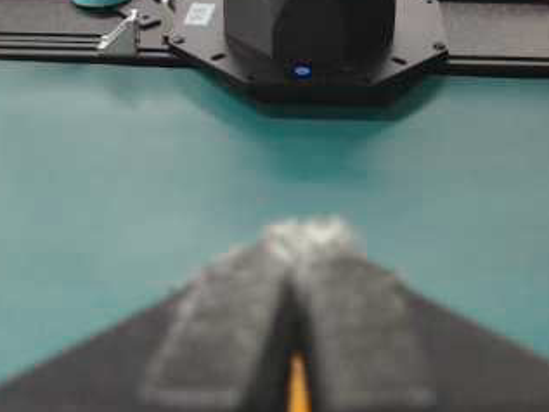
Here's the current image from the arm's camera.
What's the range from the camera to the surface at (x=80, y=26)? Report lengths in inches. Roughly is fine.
That's 33 in.

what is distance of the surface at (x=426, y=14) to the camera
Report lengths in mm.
814 mm from the camera.

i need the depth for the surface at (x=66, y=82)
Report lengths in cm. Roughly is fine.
The camera is 77 cm from the surface at (x=66, y=82).

